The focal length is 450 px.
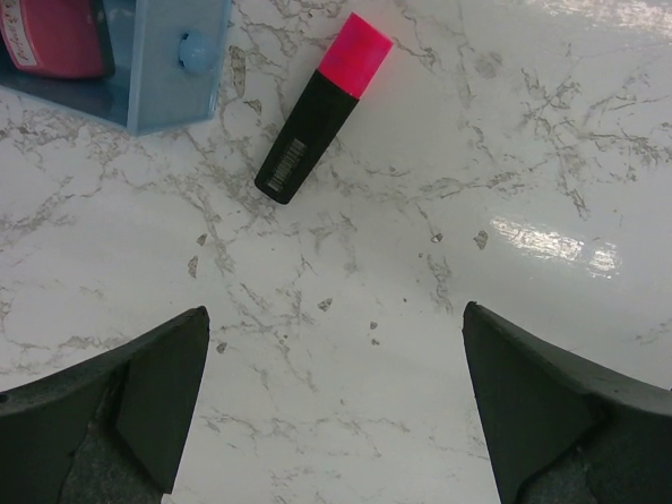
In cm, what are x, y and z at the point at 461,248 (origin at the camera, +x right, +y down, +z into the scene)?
(7.3, -0.2, 25.9)

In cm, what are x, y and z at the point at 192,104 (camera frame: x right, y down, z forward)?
(-7.5, -7.7, 23.4)

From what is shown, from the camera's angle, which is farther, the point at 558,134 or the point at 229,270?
the point at 229,270

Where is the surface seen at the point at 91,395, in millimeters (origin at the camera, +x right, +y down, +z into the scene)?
(-45, 26, 80)

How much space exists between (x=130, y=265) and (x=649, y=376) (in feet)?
1.116

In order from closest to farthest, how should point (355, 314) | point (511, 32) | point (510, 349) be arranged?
point (510, 349), point (511, 32), point (355, 314)

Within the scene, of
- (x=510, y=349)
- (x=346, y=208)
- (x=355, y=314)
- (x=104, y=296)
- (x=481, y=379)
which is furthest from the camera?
(x=104, y=296)

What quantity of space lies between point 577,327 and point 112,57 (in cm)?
31.5

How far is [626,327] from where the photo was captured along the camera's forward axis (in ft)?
0.839

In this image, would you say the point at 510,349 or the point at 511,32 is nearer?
the point at 510,349

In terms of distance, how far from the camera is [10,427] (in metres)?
0.061

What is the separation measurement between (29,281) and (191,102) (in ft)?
0.668

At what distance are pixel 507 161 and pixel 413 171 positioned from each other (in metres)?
0.050

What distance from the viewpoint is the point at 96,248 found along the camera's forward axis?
306 mm

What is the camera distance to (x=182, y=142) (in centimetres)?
27.0

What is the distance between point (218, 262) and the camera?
0.956 ft

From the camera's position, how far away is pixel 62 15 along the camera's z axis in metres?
0.222

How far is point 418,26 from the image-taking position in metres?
0.227

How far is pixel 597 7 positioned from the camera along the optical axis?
8.27 inches

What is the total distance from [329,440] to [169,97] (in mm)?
249

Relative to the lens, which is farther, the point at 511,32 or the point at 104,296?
the point at 104,296

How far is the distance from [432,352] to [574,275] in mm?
96

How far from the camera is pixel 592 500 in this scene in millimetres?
73
